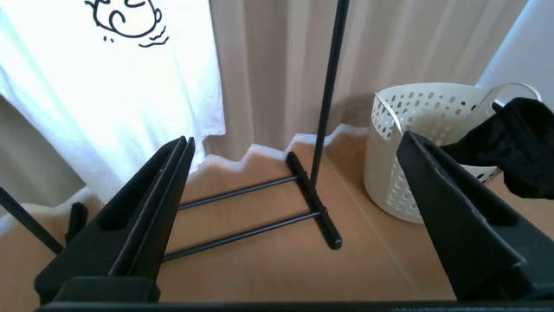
Between the spot at column 486, row 49 and the spot at column 293, row 283, what's closest to the camera?
a: the spot at column 293, row 283
b: the spot at column 486, row 49
Answer: a
Quick one: depth of the spot at column 208, row 234?
a: 893 mm
b: 631 mm
Answer: a
What distance separates the spot at column 90, row 16 from the camera?
a: 363 mm
b: 101 mm
c: 155 mm
d: 237 mm
Answer: a
What's the straight distance from the spot at column 420, row 18 over to the spot at column 293, row 283?
a: 467 mm
b: 3697 mm
c: 931 mm
d: 1855 mm
Answer: c
